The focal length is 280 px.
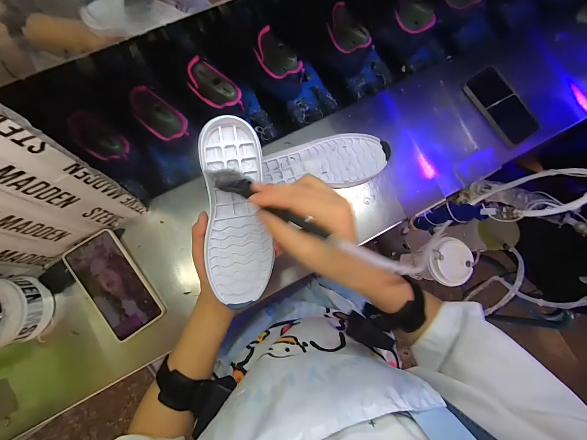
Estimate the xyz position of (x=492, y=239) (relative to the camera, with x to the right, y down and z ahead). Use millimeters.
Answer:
(397, 38, 547)

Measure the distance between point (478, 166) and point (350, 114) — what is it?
26.4cm

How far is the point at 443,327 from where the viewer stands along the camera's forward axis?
1.059 feet

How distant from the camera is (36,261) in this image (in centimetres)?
43.3

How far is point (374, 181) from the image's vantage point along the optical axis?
0.505 m

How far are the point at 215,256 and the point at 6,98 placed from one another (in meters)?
0.549

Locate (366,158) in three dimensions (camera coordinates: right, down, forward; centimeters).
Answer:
(13.5, -11.4, 50.9)

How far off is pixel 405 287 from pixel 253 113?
1.415ft

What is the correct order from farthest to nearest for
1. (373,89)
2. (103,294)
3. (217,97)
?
1. (373,89)
2. (217,97)
3. (103,294)

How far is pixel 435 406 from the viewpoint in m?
0.229

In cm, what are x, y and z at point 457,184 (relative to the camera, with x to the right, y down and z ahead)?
(31.6, -7.0, 53.0)

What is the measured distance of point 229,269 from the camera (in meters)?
0.346

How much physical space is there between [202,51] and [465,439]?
2.395 feet

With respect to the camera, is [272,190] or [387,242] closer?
[272,190]

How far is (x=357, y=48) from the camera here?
522 mm

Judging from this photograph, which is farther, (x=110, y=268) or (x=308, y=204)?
(x=110, y=268)

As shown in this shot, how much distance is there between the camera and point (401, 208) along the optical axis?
1.666ft

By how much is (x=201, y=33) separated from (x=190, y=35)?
0.077ft

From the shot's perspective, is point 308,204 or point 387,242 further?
point 387,242

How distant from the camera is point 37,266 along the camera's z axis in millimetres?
446

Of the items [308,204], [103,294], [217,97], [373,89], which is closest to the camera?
[308,204]

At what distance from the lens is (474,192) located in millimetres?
503

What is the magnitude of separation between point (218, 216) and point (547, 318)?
1.035 m
